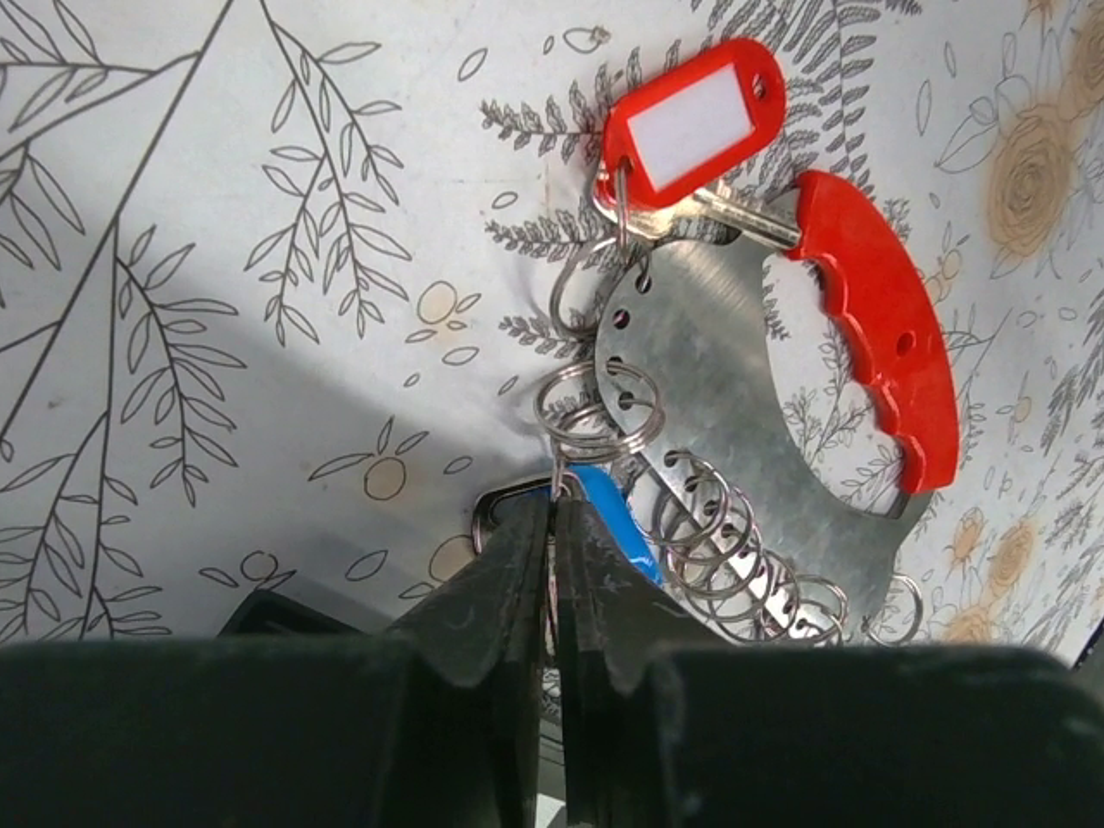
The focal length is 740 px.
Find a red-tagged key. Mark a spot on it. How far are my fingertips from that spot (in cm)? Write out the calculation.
Where the fingertips would meet: pixel (558, 515), depth ≈ 14.9 cm
Red-tagged key: pixel (701, 116), depth ≈ 14.2 cm
Ahead = object depth − fingertip depth = 14.2 − 14.9 = -0.7 cm
Right of the fingertips ≈ 2.8 cm
Down from the fingertips ≈ -7.8 cm
Distance = √(ahead² + right² + down²) = √((-0.7)² + 2.8² + (-7.8)²) = 8.3 cm
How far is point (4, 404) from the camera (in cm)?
10.4
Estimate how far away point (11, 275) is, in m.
0.100
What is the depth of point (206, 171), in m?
0.108
